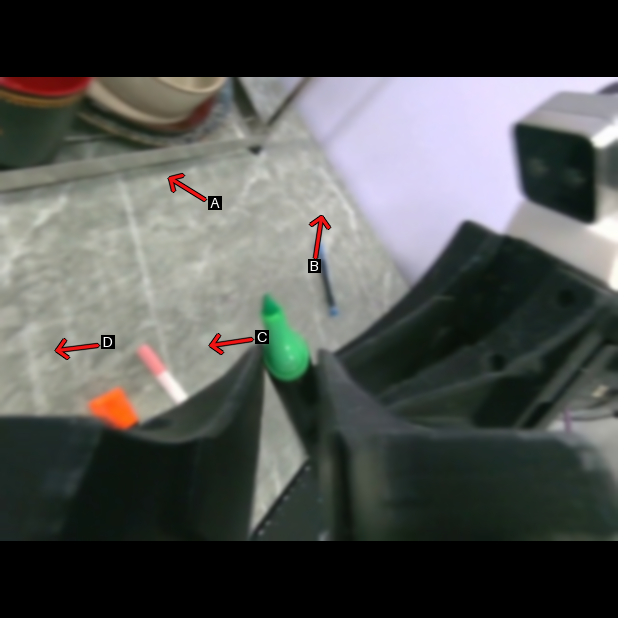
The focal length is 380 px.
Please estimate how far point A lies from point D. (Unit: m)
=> 0.233 m
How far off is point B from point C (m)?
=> 0.303 m
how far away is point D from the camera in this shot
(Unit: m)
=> 0.304 m
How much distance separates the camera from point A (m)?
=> 0.437 m
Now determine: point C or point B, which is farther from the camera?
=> Point B
